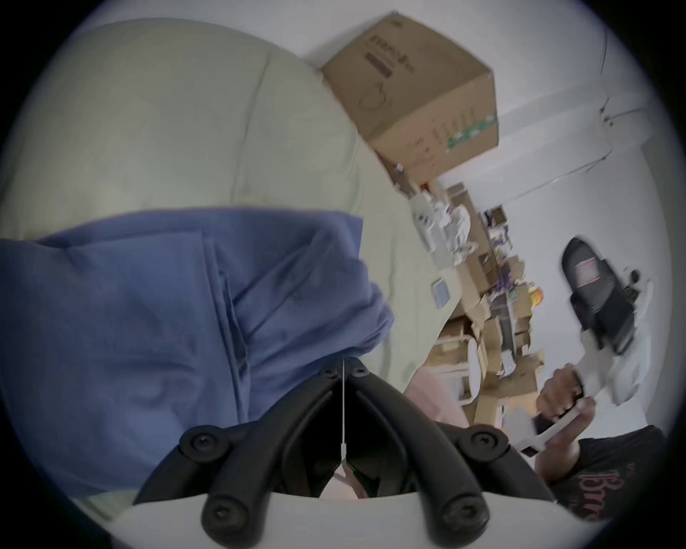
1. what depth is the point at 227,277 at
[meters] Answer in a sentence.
From the lens, the point at 227,277 is about 0.154 meters away.
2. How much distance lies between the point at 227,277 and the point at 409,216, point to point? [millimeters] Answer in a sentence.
The direct distance between the point at 227,277 and the point at 409,216 works out to 602 millimeters.
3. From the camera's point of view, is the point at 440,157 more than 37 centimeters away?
yes
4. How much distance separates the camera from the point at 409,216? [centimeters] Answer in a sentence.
From the lens, the point at 409,216 is about 62.9 centimeters away.
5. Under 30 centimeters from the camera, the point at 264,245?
yes
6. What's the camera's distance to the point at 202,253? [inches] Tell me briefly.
The point at 202,253 is at a depth of 5.5 inches.
